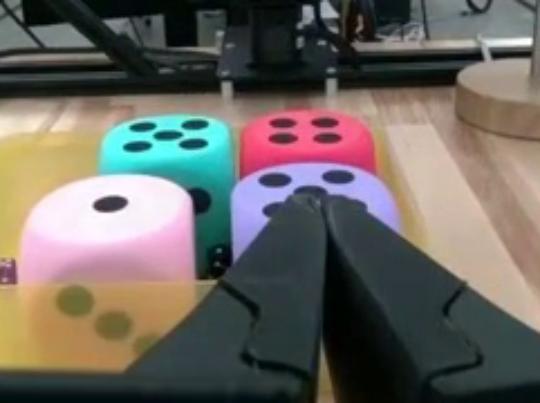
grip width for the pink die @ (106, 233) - 0.08 m.
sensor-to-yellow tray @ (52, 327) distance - 0.33 m.
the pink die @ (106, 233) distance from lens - 0.33 m.
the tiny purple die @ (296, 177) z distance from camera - 0.37 m.
